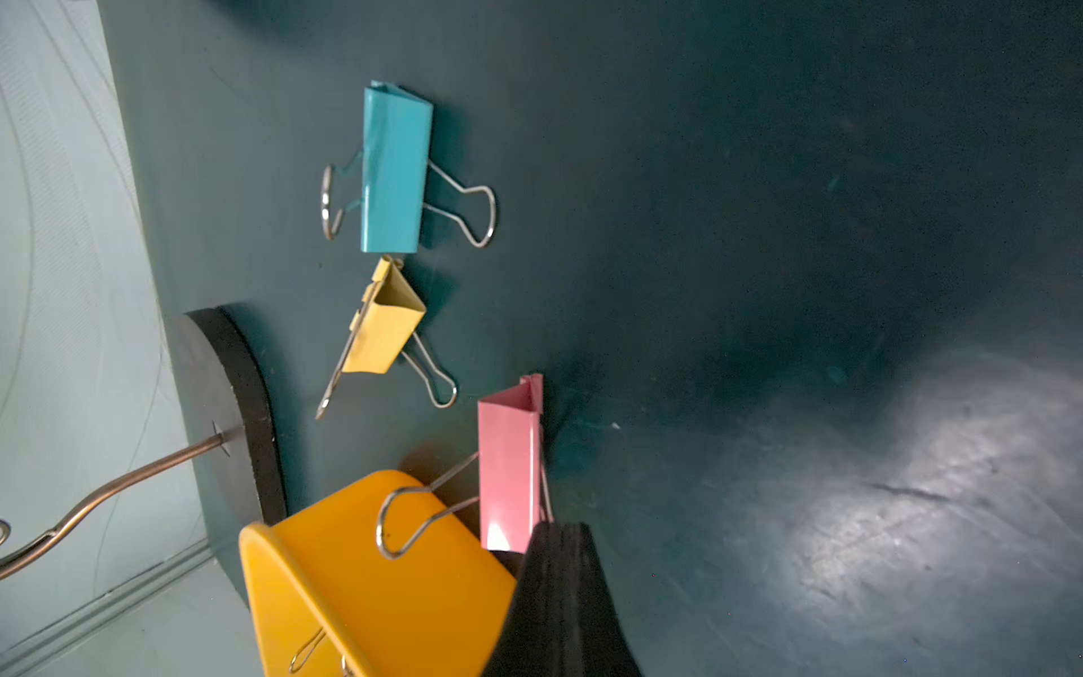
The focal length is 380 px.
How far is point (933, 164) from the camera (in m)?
0.07
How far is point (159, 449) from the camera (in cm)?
53.9
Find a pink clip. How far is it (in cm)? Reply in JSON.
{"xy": [509, 412], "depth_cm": 11.8}
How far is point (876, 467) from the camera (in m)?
0.09
